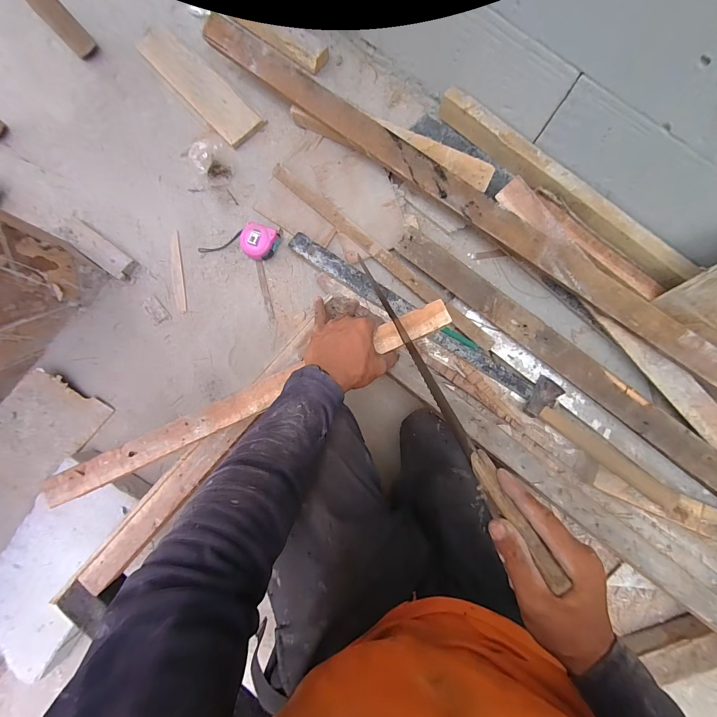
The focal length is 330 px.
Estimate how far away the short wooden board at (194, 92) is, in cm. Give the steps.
Opposite edges: (147, 33), (250, 137)
Actual size: about 35.2 cm
Size in the image = sqrt((250 - 147)^2 + (137 - 33)^2) = 146 px
Distance = focal length * actual size / size in the image = 330 * 35.2 / 146 = 79.6 cm
